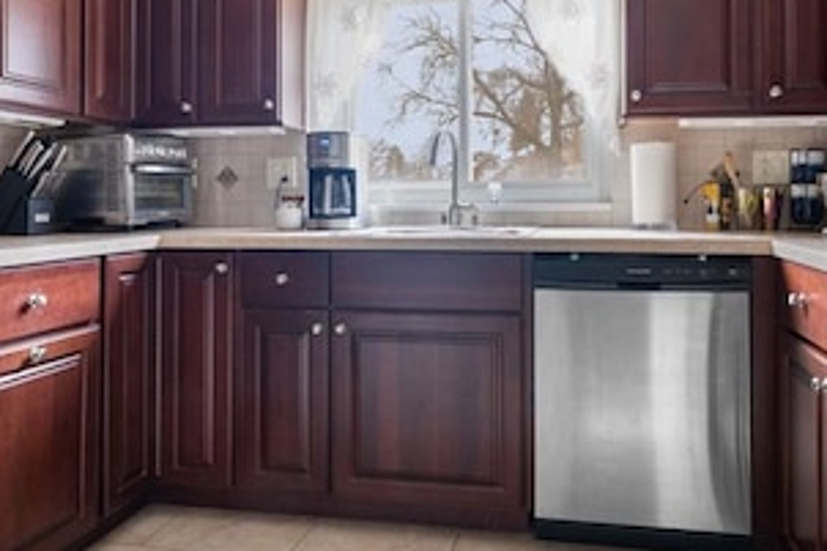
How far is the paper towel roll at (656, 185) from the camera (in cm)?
256.4
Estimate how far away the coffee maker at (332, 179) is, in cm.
268.0
